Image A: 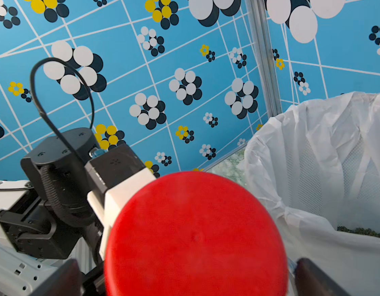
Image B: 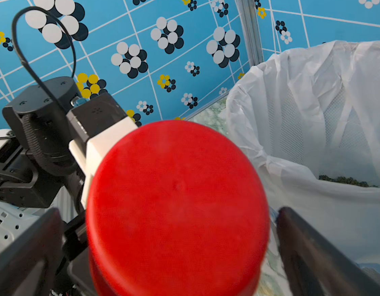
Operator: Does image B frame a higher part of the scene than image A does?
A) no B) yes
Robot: A)
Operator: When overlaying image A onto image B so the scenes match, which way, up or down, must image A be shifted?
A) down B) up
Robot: B)
